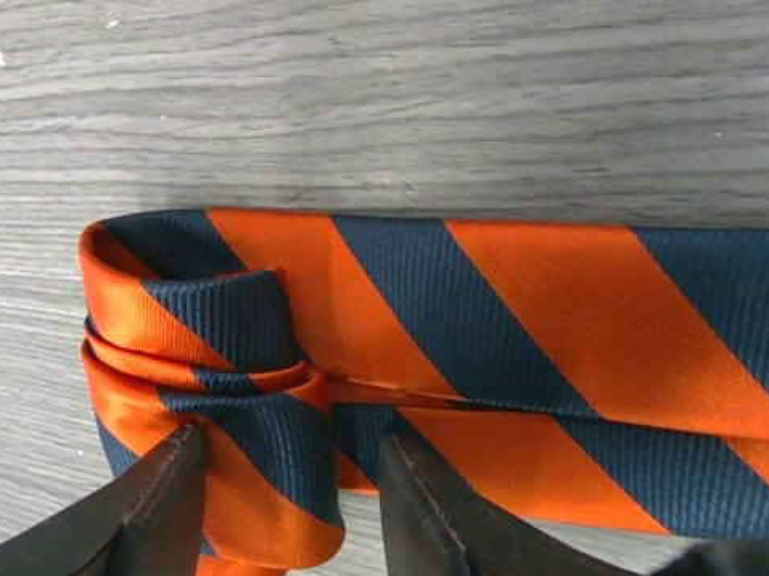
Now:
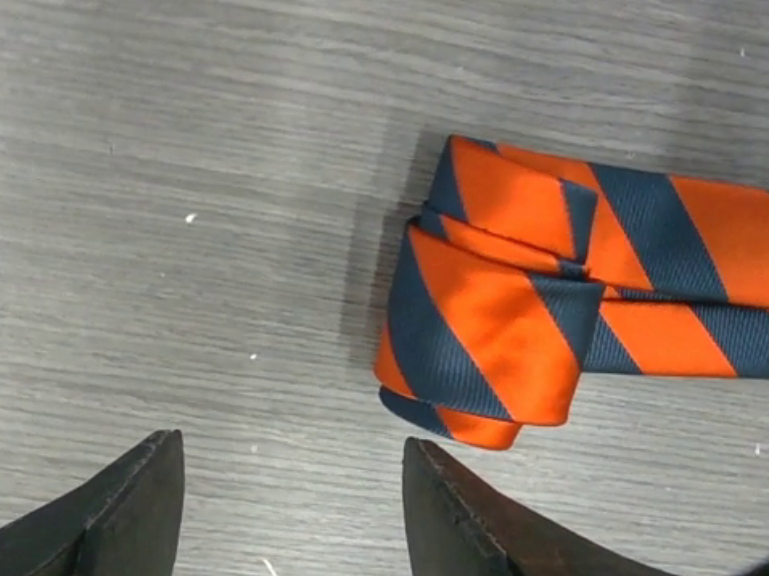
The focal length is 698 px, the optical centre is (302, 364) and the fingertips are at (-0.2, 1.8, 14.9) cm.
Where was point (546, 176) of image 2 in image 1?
[130, 277]
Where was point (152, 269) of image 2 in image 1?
out of view
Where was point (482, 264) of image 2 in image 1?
[119, 382]
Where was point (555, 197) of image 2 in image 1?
[149, 300]
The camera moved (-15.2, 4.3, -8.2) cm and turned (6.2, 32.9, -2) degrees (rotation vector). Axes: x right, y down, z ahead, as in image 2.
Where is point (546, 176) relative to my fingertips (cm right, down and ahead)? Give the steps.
Same point in image 1: (130, 277)
Lens distortion: small
Corrected for the turn = (130, 277) rotated by (-6.2, -32.9, 2) degrees = (-430, 318)
Parallax in x = -430 − 546 = -976 px
Pixels from centre = -430 − 302 = -732 px
Depth = (focal length × move right − pixels from centre × move ahead) ÷ parallax = (698 × (-15.2) − (-732) × (-8.2)) ÷ (-976) = (-10609.6 − 6002.4) ÷ (-976) = -16612 ÷ (-976) = 17.0 cm
Right of the camera = (x − centre x) × depth ÷ focal length = (546 − 302) × 17.0 ÷ 698 = 5.9 cm
Down from the camera = (y − centre y) × depth ÷ focal length = (176 − 364) × 17.0 ÷ 698 = -4.6 cm
Offset = (right, down, depth) − fingertips = (5.9, -4.6, 17.0) − (-0.2, 1.8, 14.9) = (6.1, -6.4, 2.1) cm
Between the fingers? no
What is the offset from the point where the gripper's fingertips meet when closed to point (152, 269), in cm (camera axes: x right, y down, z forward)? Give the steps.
Same point in image 1: out of view, so can't triangulate
Depth ≈ 20.7 cm
Right of the camera = (x − centre x) × depth ÷ focal length = (152 − 302) × 20.7 ÷ 698 = -4.4 cm
Down from the camera = (y − centre y) × depth ÷ focal length = (269 − 364) × 20.7 ÷ 698 = -2.8 cm
Offset = (right, down, depth) − fingertips = (-4.4, -2.8, 20.7) − (-0.2, 1.8, 14.9) = (-4.2, -4.6, 5.8) cm
Between the fingers? no
